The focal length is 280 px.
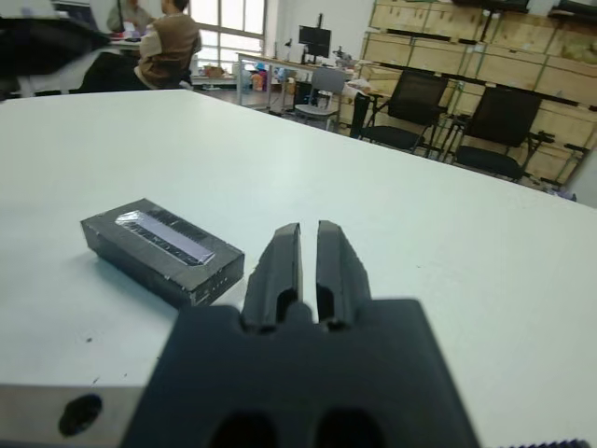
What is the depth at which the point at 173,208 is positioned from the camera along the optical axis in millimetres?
297

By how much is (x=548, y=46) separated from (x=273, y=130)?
8.776 feet

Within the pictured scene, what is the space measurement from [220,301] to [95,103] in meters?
0.71

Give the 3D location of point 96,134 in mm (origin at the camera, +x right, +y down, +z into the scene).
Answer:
(-351, -174, 456)

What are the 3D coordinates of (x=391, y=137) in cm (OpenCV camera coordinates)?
(68.0, -83.0, 225.4)

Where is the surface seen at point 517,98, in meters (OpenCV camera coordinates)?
(1.562, -1.052, 2.036)

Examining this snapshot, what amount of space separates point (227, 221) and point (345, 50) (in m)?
4.23

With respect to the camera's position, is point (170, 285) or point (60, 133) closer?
point (170, 285)

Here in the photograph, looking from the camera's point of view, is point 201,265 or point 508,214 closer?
point 201,265

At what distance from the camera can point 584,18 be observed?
1.86 m

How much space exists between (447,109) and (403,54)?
747 mm

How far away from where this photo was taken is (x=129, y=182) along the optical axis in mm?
332

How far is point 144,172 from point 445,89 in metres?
2.56

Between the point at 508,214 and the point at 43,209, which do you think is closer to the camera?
the point at 43,209

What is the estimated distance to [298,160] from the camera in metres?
0.50

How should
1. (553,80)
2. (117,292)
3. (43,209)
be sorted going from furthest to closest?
(553,80), (43,209), (117,292)

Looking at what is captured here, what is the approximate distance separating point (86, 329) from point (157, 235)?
0.08m

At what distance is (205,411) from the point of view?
0.04 metres

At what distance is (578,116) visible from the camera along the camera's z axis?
2.10 meters

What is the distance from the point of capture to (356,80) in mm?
2721

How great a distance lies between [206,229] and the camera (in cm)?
27.3

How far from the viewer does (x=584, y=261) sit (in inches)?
13.39

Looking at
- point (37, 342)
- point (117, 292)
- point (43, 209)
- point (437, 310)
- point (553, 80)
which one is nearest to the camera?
point (37, 342)
